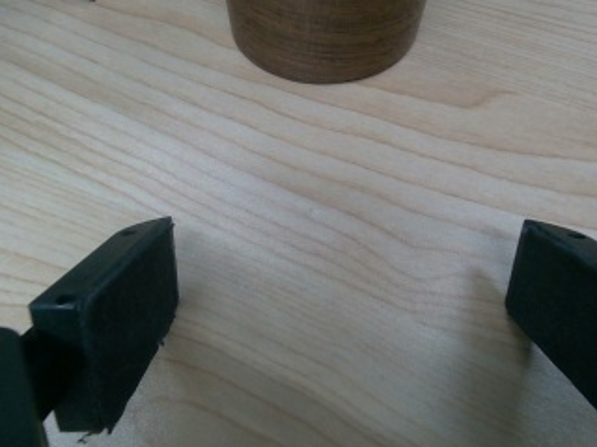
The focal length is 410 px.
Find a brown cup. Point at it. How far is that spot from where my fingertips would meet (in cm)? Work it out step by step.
Where the fingertips would meet: pixel (333, 246), depth: about 11.2 cm
Brown cup: pixel (318, 41), depth: about 12.1 cm
Forward = object depth - fingertip depth = 12.1 - 11.2 = 0.9 cm
Right of the fingertips: about -0.4 cm
Down from the fingertips: about -6.1 cm
Distance = sqrt(forward^2 + right^2 + down^2) = sqrt(0.9^2 + (-0.4)^2 + (-6.1)^2) = 6.2 cm
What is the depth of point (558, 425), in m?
0.089
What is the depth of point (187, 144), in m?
0.126
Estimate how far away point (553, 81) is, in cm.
13.8
